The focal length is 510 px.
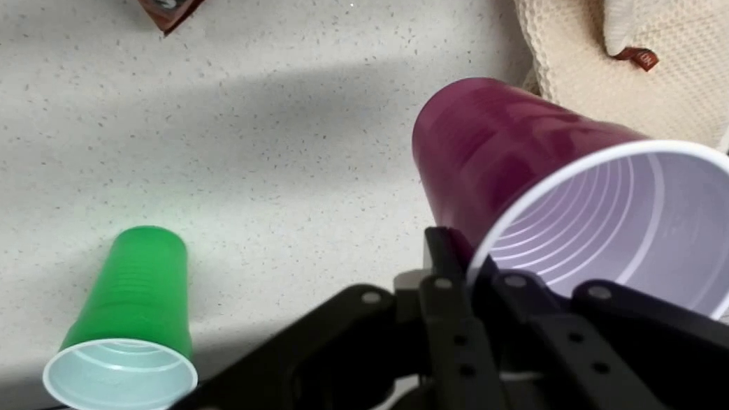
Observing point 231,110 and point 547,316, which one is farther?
point 231,110

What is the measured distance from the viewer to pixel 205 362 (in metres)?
0.553

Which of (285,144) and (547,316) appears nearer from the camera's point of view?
(547,316)

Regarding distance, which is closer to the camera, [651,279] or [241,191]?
[651,279]

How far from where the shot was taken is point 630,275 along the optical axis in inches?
7.52

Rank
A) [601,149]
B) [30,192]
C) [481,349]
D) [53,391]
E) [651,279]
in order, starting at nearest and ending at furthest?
[481,349], [601,149], [651,279], [53,391], [30,192]

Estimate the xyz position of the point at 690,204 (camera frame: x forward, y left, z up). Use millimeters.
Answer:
(170, -107, 0)

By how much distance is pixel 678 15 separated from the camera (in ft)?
1.075

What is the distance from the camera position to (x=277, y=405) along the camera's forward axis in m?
0.089

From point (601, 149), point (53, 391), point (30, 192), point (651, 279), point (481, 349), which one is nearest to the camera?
point (481, 349)

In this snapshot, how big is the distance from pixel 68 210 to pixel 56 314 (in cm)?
13.8

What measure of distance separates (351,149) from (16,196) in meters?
0.250

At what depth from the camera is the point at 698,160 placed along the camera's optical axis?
0.147 metres

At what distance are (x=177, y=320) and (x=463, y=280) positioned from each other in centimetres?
25.9

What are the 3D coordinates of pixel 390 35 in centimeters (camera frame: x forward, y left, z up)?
(33.1, -1.6, 10.9)

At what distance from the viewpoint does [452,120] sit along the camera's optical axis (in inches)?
7.51

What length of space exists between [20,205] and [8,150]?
0.051 metres

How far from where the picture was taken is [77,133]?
347mm

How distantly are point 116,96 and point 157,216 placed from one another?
0.355ft

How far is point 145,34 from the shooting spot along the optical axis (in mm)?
308

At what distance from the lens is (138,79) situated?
0.327 meters

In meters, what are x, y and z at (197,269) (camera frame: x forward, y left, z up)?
(0.452, 0.148, -0.057)

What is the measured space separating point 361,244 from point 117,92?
23.0 cm
